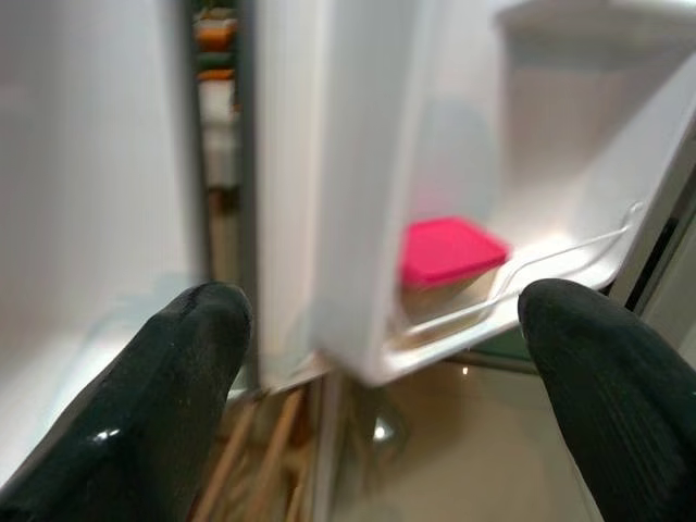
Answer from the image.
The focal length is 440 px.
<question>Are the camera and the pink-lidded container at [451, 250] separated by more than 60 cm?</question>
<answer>No</answer>
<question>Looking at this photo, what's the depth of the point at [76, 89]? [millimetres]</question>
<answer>Roughly 210 mm.</answer>
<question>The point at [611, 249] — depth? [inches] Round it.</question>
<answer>Around 16 in.</answer>
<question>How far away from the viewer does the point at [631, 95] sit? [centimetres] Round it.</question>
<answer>About 36 cm.</answer>
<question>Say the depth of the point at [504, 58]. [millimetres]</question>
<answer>That's 264 mm.</answer>
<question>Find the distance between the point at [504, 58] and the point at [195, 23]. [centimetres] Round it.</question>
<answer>Just about 18 cm.</answer>
